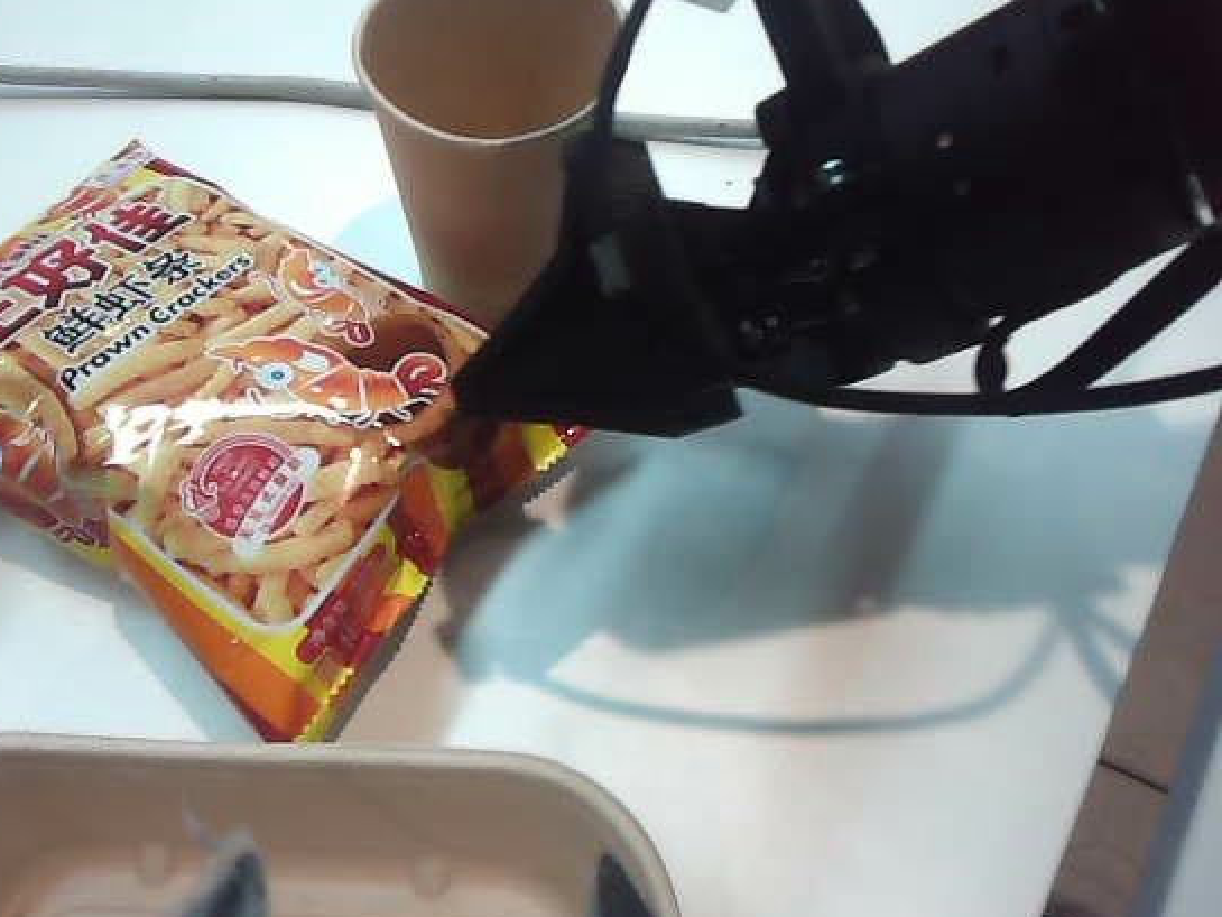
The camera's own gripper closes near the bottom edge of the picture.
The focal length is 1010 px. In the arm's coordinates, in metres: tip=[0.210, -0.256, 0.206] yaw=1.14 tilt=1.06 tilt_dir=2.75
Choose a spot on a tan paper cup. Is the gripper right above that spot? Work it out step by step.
Tan paper cup: at (483, 50)
Spot straight below the gripper: below the picture
Gap right in the picture ≈ -0.013 m
Gap up in the picture ≈ 0.248 m
Picture right, in the arm's axes = (cos(yaw), sin(yaw)) = (cos(1.14), sin(1.14)) = (0.418, 0.909)
Picture up, in the arm's axes = (-sin(yaw), cos(yaw)) = (-0.909, 0.418)
Move = gap right × picture right + gap up × picture up = -0.013 × (0.418, 0.909) + 0.248 × (-0.909, 0.418) = (-0.231, 0.092) m
Goal = tip + move = (0.210, -0.256) + (-0.231, 0.092) = (-0.021, -0.164) m
Distance to move = √((-0.231)² + 0.092²) = 0.249 m
Lined up (within 0.02 m)? 0.249 ≥ 0.02, so no
